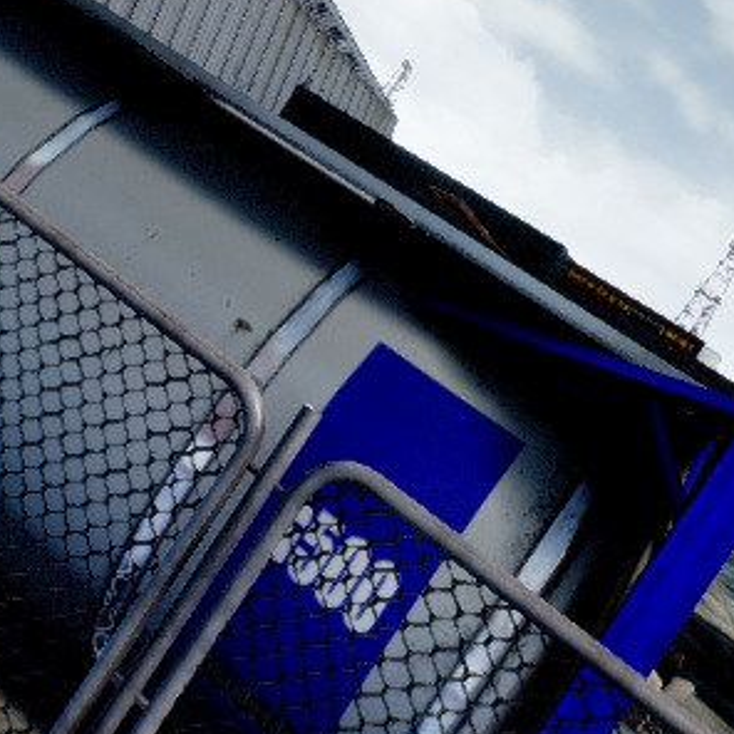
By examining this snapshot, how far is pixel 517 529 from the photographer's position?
10.2 ft

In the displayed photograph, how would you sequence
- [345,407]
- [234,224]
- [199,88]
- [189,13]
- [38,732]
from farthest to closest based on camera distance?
[189,13] → [199,88] → [38,732] → [234,224] → [345,407]

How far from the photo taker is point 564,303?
3.16 m

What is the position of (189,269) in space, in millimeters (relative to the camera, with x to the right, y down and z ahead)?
(-787, -466, 3667)

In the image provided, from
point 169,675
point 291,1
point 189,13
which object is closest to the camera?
point 169,675

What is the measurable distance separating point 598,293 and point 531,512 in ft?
88.0

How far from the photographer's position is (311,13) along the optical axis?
46484 millimetres

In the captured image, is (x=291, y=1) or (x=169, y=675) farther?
(x=291, y=1)

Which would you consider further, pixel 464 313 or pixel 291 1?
pixel 291 1

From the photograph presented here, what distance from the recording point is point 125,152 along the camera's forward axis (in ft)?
13.0

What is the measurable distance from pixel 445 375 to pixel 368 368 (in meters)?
0.33

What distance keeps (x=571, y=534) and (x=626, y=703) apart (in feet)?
1.93

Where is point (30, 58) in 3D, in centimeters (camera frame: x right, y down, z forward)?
(-179, -168, 430)

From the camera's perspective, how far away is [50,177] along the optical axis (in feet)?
12.9

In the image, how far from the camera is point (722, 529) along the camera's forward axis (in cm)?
275

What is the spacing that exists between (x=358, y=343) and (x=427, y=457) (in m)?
0.58

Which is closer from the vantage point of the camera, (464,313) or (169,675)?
(169,675)

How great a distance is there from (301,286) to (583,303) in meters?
8.11

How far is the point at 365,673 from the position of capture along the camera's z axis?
10.5 feet

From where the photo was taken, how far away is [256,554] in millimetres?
2503

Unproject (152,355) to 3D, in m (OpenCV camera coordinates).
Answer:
(-0.92, -0.07, 3.60)

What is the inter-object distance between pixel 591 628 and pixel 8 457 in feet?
8.77

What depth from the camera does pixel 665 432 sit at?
2.90 metres
